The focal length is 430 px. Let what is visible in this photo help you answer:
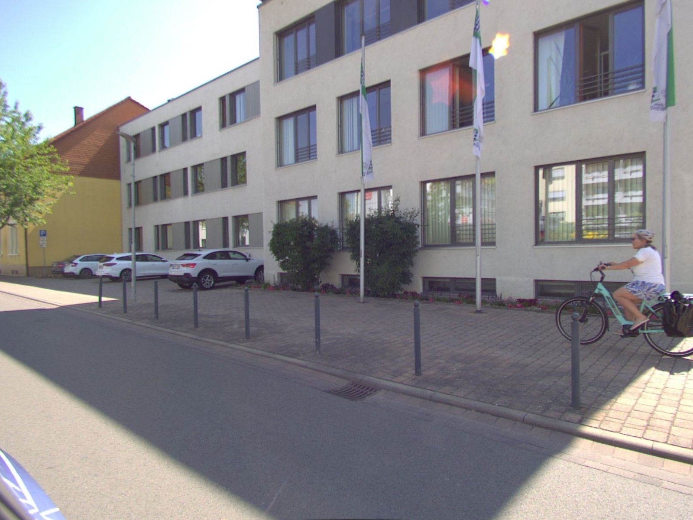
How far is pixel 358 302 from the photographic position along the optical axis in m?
11.9

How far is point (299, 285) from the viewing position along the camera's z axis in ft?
48.0

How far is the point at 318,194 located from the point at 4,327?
9.60 m

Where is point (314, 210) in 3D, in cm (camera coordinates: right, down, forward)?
(-119, -182, 1654)

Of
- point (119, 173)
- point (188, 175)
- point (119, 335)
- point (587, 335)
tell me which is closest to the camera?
point (587, 335)

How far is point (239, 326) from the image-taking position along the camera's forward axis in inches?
352

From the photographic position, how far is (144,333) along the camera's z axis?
888 cm

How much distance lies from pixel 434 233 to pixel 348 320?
17.9ft

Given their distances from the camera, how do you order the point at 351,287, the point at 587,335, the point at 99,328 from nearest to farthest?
the point at 587,335 → the point at 99,328 → the point at 351,287

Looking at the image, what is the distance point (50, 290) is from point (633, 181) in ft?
74.6

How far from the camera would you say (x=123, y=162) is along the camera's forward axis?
1304 inches

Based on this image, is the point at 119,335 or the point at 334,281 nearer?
the point at 119,335

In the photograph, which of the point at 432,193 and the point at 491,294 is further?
the point at 432,193

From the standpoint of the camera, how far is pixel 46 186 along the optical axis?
27.6 m

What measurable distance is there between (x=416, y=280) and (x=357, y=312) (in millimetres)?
3295

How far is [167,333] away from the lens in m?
8.69

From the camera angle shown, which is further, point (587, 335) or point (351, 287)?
point (351, 287)

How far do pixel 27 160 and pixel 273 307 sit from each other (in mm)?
27029

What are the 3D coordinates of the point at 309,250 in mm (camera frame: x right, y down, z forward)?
(-1197, -298, 14438)

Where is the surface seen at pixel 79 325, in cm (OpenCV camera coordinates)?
(-598, 142, 986)

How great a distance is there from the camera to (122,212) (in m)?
33.4

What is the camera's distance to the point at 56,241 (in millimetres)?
30542

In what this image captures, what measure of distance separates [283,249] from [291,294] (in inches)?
58.3
